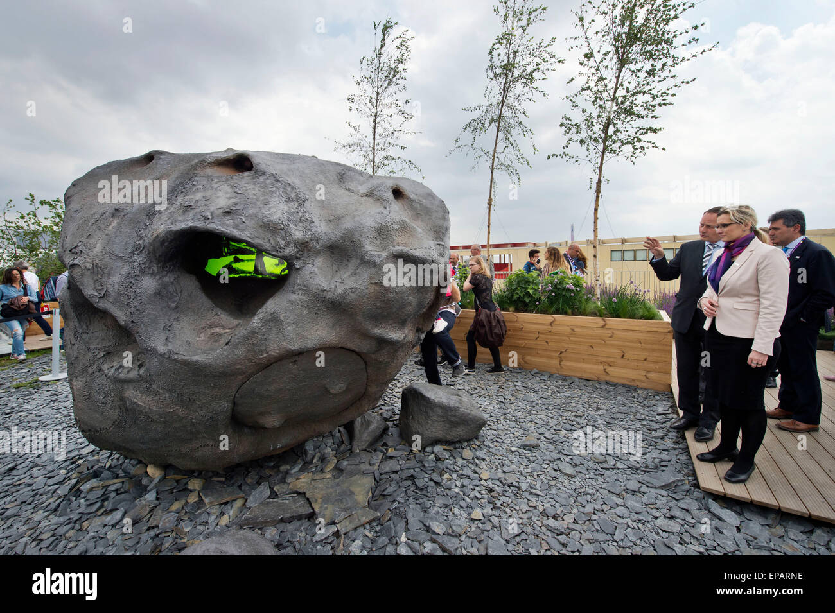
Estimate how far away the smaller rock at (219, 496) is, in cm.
267.0
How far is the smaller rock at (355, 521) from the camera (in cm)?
246.9
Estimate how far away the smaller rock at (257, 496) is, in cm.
267.7
